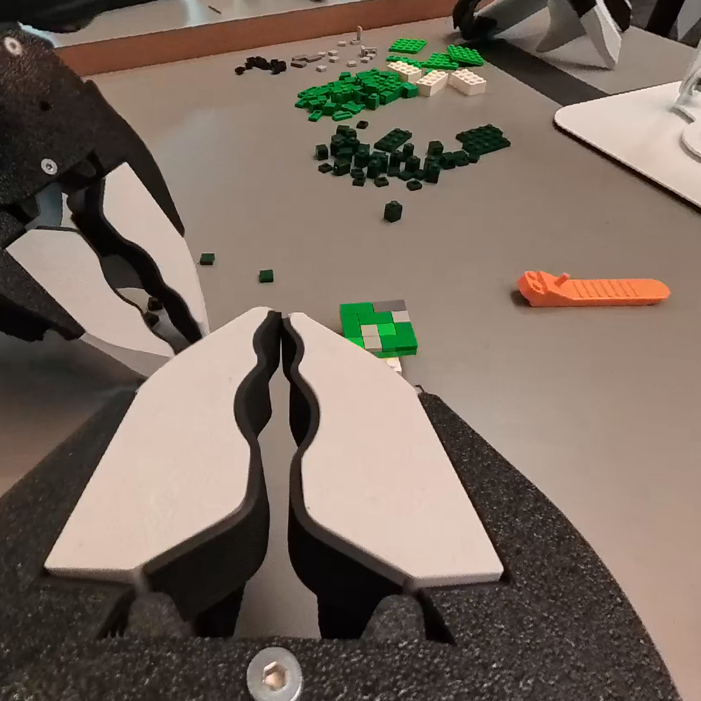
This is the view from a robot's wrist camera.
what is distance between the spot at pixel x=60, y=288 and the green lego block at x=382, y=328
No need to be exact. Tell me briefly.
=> I'd say 139 mm.
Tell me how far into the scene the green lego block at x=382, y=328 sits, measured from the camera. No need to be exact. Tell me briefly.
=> Roughly 228 mm from the viewpoint.
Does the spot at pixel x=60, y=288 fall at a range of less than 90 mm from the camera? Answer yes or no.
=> No.
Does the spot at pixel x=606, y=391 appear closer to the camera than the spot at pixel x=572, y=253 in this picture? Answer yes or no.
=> Yes.
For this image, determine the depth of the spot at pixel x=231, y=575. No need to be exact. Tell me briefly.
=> I'd say 69 mm.
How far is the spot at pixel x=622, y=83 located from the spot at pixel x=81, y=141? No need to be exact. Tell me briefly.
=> I'd say 478 mm.
